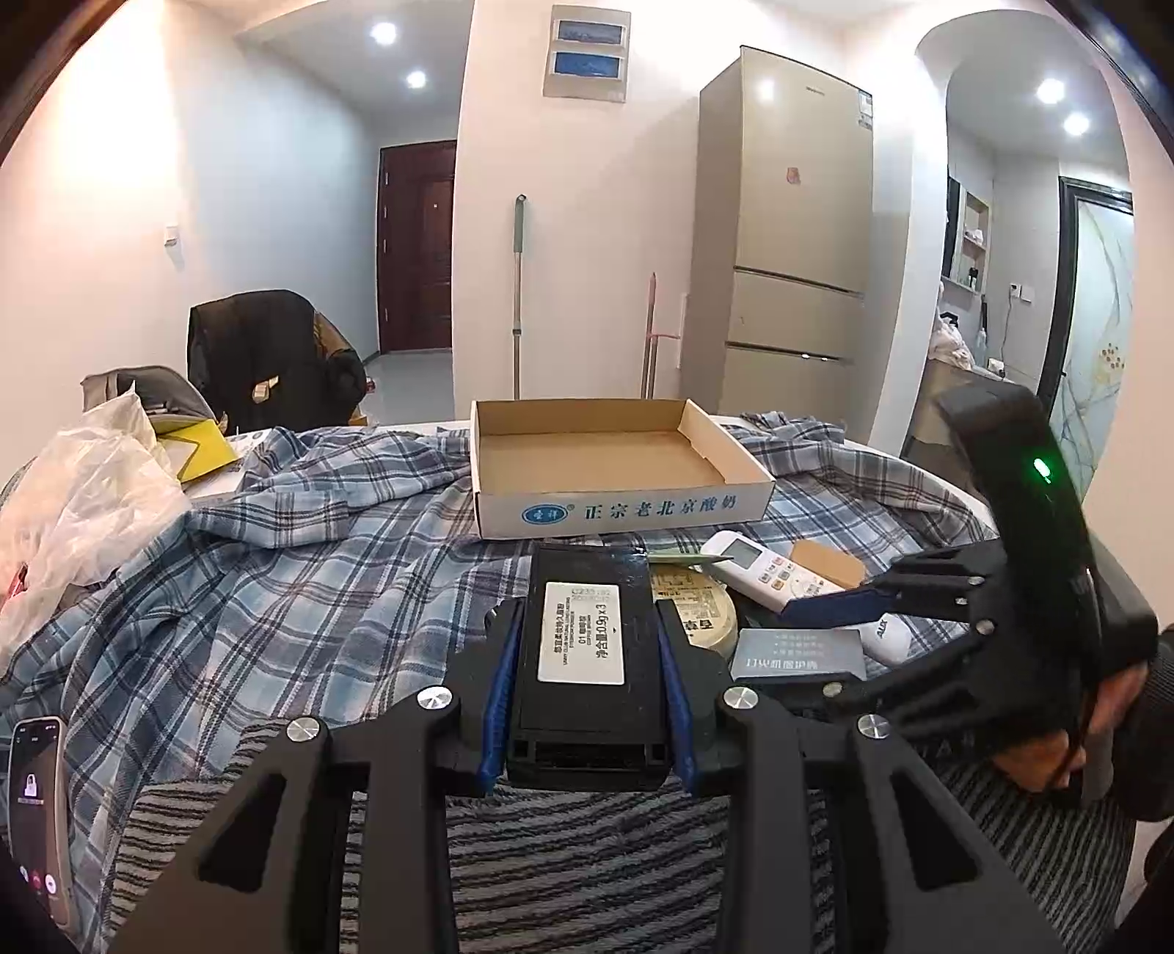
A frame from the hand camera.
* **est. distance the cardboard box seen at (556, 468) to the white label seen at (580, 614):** 31.3 centimeters
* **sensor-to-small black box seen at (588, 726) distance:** 8.2 centimeters
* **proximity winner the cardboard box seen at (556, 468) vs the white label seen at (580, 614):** the white label
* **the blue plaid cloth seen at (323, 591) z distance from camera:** 25.4 centimeters
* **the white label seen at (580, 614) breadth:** 1.8 centimeters
